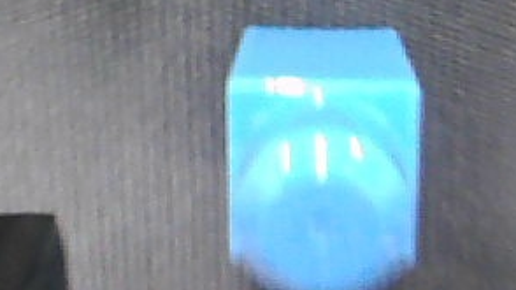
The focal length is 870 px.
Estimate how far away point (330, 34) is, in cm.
17.4
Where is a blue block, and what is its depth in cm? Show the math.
Pixel: (323, 101)
Edges: (229, 166), (418, 166)
Span in pixels = 418 − 229 = 189 px
True span ≈ 3.0 cm
Depth = focal length × true span ÷ span in pixels = 870 × 3.0 ÷ 189 = 13.8 cm
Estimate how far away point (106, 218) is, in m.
0.190
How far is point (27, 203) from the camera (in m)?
0.189
